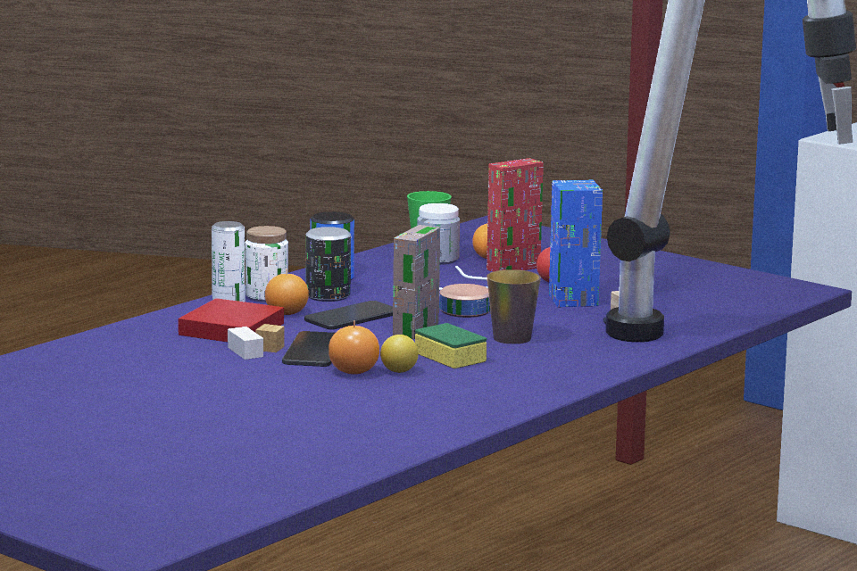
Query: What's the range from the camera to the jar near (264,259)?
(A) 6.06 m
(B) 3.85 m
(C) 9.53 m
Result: B
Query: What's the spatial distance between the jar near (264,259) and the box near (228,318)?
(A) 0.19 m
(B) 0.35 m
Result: A
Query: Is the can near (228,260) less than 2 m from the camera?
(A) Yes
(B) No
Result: B
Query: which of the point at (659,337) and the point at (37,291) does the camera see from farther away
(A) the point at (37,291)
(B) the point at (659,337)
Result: A
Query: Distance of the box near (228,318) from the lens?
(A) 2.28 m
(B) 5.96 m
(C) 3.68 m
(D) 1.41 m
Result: C
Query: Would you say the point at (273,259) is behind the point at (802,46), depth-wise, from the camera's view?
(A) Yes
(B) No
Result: B
